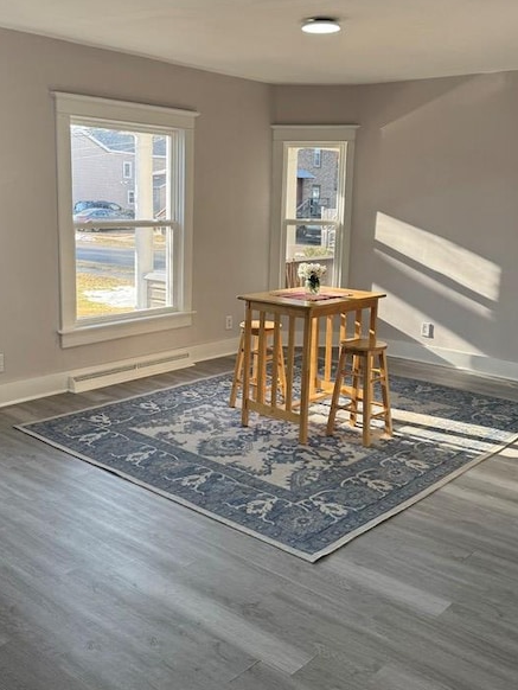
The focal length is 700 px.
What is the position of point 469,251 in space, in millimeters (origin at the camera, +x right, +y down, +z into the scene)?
(1801, -799, 6015)

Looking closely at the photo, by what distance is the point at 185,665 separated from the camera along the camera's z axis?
2273 mm

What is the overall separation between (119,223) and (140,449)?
208 cm

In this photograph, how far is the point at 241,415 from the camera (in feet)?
15.4

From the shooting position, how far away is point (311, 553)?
2.97m

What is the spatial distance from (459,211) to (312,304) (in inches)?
96.7

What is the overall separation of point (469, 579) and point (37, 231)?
11.5 ft

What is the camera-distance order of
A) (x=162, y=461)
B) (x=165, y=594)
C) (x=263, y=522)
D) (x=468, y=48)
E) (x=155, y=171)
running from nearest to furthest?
(x=165, y=594)
(x=263, y=522)
(x=162, y=461)
(x=468, y=48)
(x=155, y=171)

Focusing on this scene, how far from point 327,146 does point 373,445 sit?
3365 millimetres

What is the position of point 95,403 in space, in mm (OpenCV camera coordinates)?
(-1137, 404, 4896)

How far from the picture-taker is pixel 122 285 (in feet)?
18.4

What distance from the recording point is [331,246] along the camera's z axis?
6.69 metres

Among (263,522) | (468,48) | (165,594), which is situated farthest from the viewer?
(468,48)

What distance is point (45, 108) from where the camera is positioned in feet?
15.4

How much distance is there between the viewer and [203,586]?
2.71 m

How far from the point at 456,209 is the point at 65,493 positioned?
4135mm

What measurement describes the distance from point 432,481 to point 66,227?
3001 millimetres

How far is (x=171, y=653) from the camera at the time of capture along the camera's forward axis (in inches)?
91.5

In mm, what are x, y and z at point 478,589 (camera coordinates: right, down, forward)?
(836, 931, 2767)

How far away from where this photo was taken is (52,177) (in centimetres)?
481

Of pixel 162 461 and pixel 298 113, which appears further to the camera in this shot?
pixel 298 113

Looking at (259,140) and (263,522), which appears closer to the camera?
(263,522)

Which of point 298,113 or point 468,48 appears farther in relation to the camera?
point 298,113
